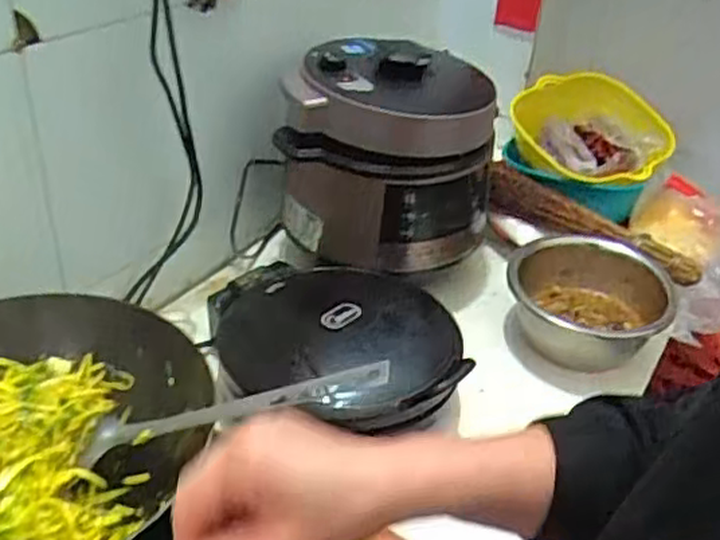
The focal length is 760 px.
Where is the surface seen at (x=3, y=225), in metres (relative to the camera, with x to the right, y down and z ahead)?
(-0.381, -0.048, 0.811)

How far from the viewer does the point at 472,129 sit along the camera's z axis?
950mm

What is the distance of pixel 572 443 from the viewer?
1.403 ft

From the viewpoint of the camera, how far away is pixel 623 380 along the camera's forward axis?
101.1 centimetres

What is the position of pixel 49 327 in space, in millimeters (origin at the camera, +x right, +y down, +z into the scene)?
(-296, 54, 723)

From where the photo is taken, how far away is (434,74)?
1.063 m

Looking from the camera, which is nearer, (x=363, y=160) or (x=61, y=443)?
(x=61, y=443)

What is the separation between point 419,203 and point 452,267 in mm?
160

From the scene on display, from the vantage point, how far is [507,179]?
121.8cm

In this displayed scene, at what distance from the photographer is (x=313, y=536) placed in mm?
365

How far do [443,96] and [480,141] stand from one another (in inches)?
6.46

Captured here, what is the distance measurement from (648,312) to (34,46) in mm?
824

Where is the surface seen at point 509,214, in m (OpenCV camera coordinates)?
(0.235, -0.087, 1.190)

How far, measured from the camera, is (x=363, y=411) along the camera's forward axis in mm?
765

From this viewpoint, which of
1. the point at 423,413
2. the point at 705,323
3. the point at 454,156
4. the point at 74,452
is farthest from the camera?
the point at 705,323

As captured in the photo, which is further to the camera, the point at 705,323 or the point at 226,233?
the point at 226,233

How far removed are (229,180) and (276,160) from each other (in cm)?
11.0

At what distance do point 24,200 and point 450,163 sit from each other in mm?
505

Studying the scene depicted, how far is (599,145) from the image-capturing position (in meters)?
1.257

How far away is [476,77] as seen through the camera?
1133 millimetres

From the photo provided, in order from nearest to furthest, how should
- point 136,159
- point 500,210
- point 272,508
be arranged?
point 272,508
point 136,159
point 500,210

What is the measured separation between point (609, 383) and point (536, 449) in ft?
2.102

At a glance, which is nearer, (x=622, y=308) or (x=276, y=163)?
(x=622, y=308)
